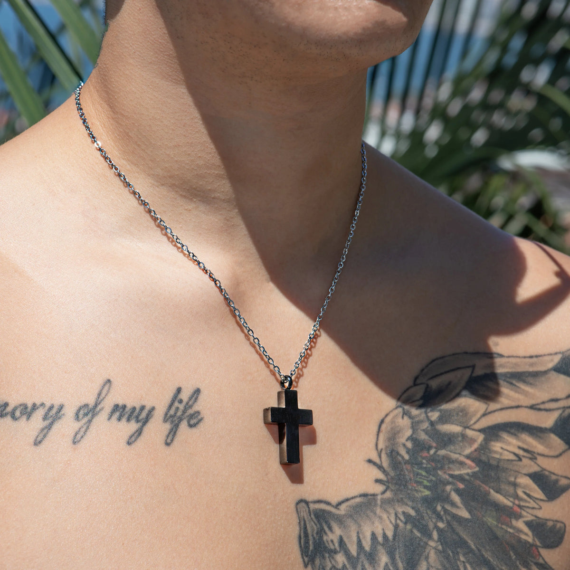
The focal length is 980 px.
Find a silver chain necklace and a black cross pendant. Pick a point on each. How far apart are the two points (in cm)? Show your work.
Silver chain necklace: at (286, 381), depth ≈ 44.2 cm
Black cross pendant: at (288, 424), depth ≈ 42.4 cm
Difference across the image ≈ 1.7 cm
Depth difference = 44.2 − 42.4 = 1.8 cm
Total distance = √(difference across the image² + depth difference²) = √(1.7² + 1.8²) = 2.5 cm
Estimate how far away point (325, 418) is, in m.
0.44
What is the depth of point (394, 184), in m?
0.52
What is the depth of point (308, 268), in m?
0.48
